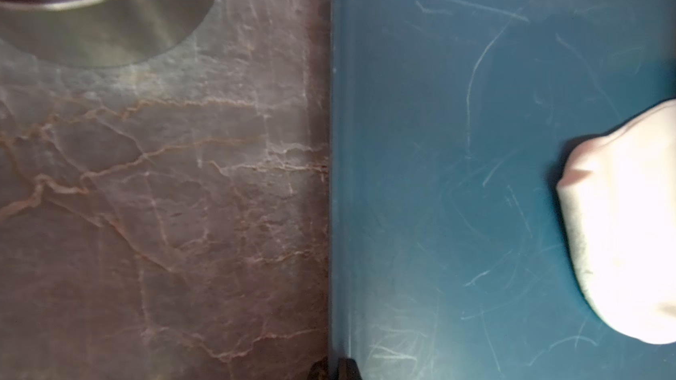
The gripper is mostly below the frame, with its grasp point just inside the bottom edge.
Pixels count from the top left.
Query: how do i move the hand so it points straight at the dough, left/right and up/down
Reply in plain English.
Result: 0.120 m to the right and 0.050 m up, then it's aligned.
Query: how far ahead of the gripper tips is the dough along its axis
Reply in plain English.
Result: Approx. 0.040 m.
